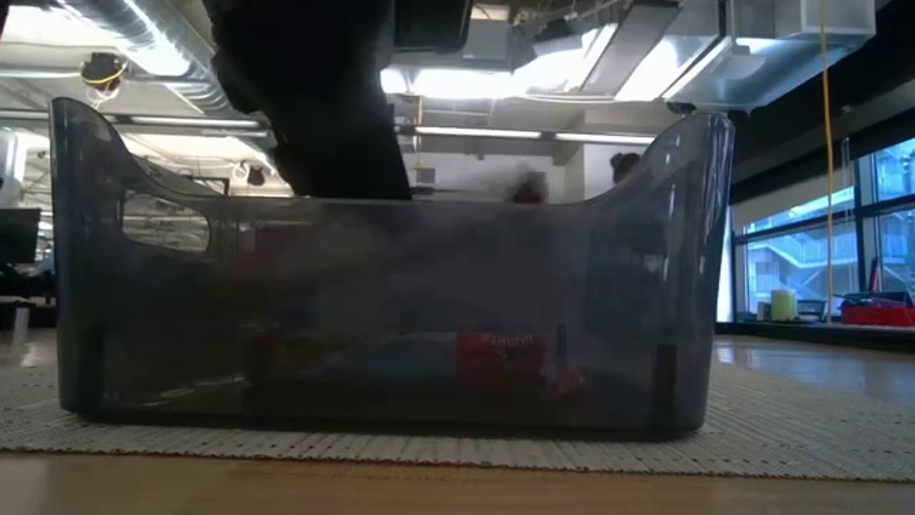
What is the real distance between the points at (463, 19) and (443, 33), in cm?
1.3
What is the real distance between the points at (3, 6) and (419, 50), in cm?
37.6
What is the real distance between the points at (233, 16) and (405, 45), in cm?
8.1
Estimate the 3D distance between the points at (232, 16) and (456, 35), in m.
0.10
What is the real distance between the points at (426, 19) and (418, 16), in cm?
0.4
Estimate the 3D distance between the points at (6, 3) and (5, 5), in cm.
0.2
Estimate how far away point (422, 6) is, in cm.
20.5
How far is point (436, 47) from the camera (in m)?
0.23
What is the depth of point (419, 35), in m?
0.22
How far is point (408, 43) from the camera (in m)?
0.23
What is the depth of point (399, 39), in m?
0.22
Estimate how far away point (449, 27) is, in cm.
21.9
